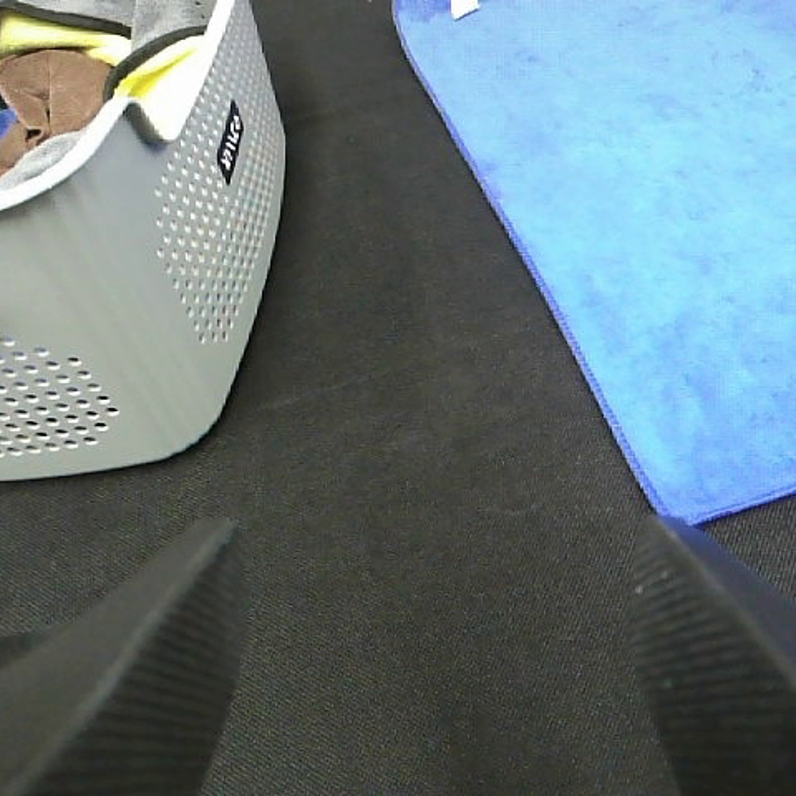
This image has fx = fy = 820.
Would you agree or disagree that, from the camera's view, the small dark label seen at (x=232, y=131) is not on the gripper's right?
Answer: agree
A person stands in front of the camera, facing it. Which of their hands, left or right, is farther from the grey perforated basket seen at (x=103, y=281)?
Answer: left
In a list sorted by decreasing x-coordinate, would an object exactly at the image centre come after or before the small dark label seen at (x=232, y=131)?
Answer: before
